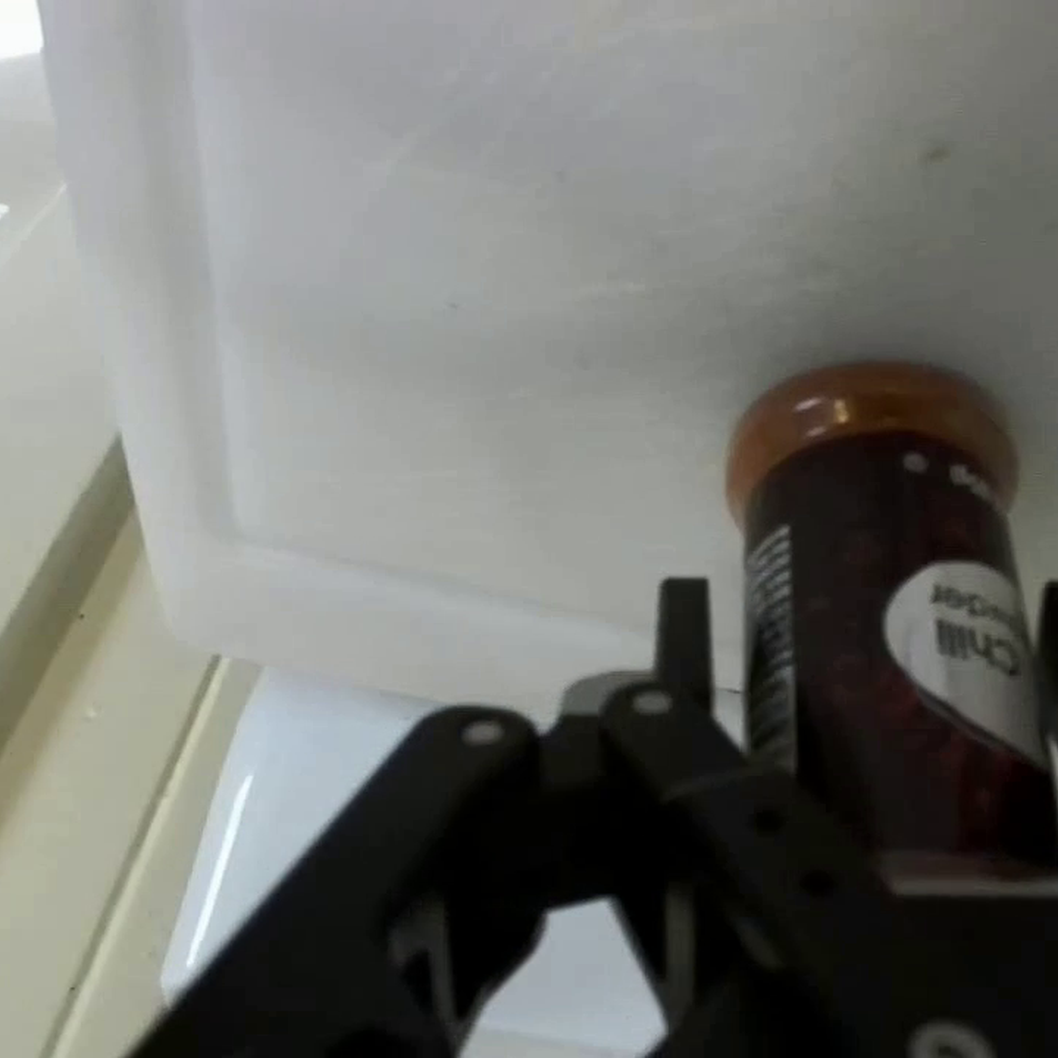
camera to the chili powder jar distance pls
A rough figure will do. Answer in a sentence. It's about 6 inches away.
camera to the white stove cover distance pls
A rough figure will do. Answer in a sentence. It's about 8 inches away.
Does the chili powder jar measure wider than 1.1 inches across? yes
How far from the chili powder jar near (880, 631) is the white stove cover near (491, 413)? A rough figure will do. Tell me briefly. Roughly 3 inches in a straight line.
